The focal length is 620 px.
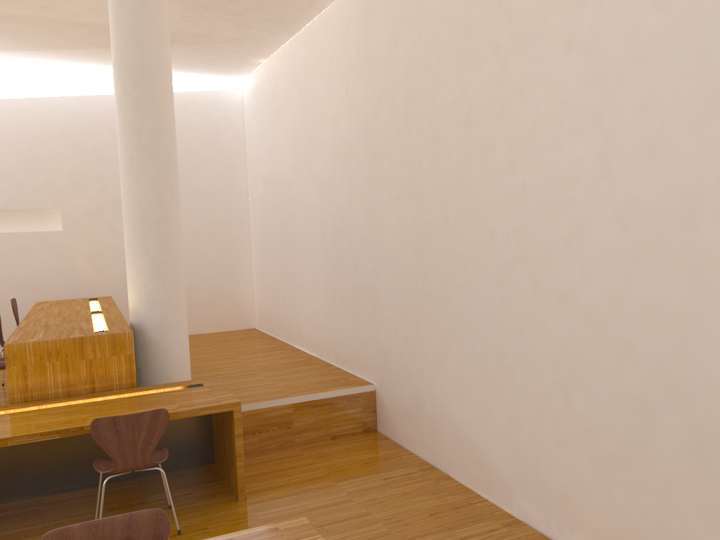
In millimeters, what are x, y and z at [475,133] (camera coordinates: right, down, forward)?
(647, -765, 3490)

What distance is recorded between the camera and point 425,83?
3.94 m

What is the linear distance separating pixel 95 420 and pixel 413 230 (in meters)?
2.25

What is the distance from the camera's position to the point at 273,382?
5.16 metres

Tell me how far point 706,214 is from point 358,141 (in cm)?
308

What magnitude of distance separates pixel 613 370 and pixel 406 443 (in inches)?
84.5

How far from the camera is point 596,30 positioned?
265 cm

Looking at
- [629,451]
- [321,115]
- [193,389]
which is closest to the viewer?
[629,451]

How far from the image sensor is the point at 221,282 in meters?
8.07

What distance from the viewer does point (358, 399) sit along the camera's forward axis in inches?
192

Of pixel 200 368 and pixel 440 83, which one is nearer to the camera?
pixel 440 83

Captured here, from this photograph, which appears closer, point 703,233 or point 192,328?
point 703,233

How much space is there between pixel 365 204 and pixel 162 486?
8.10 feet

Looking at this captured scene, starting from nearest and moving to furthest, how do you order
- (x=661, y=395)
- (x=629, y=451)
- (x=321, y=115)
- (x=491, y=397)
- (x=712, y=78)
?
(x=712, y=78) < (x=661, y=395) < (x=629, y=451) < (x=491, y=397) < (x=321, y=115)

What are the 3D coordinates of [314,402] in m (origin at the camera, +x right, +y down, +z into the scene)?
(-0.34, 1.00, 4.72)

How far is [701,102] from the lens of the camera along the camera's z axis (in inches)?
87.8

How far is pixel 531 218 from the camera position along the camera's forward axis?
10.2ft

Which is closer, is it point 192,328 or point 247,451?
point 247,451

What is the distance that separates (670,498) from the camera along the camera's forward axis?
2.46 metres

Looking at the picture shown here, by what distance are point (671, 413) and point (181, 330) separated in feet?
11.5

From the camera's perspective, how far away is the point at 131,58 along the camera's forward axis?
14.9ft

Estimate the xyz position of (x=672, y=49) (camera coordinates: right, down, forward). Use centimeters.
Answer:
(116, -82, 232)

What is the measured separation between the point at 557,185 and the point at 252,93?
5534 millimetres
